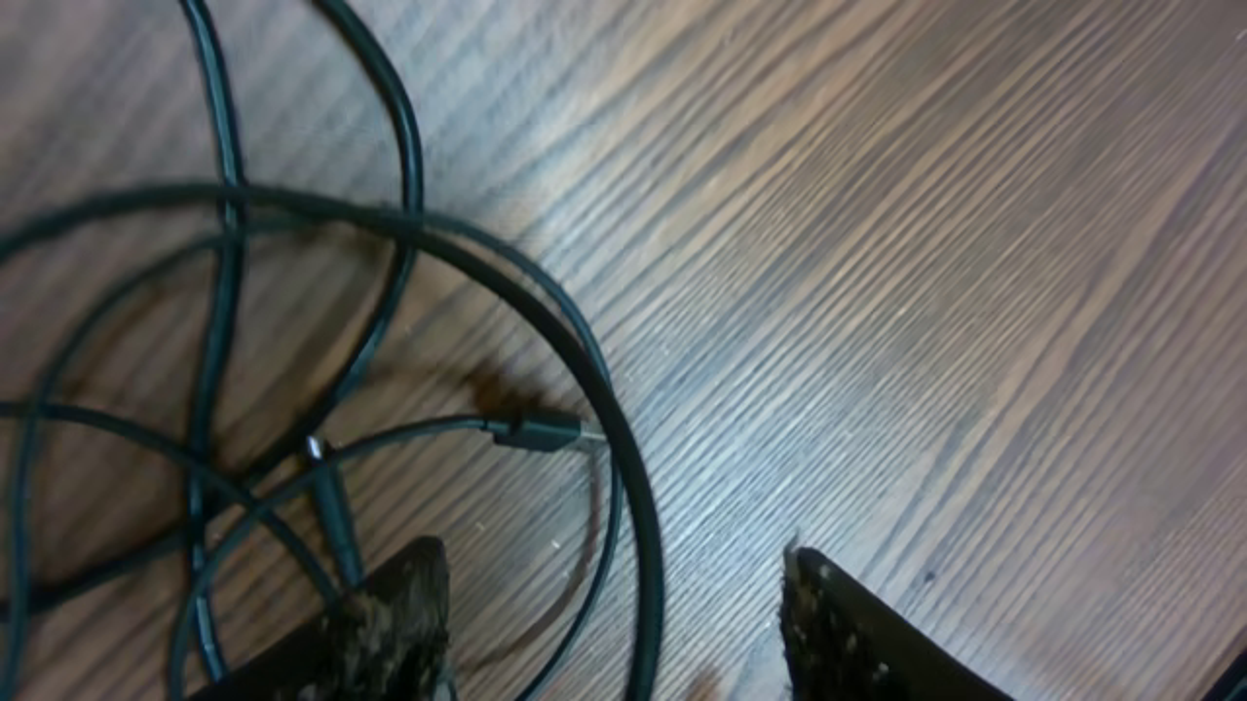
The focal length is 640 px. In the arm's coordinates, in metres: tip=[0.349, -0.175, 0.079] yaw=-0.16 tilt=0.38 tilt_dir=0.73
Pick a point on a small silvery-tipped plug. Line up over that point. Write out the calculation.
Small silvery-tipped plug: at (556, 433)
Going straight down, the gripper lands at: (551, 428)
Error right in the image ≈ 0.001 m
Error up in the image ≈ -0.001 m
Image right, in the arm's axes = (cos(yaw), sin(yaw)) = (cos(-0.16), sin(-0.16)) = (0.987, -0.159)
Image up, in the arm's axes = (-sin(yaw), cos(yaw)) = (0.159, 0.987)
Move = error right × image right + error up × image up = 0.001 × (0.987, -0.159) + (-0.001) × (0.159, 0.987) = (0.001, -0.001) m
Target = tip + move = (0.349, -0.175) + (0.001, -0.001) = (0.350, -0.176) m
Length of the move = √(0.001² + (-0.001)²) = 0.001 m
Lined up before the move (within 0.02 m)? 0.001 < 0.02, so yes
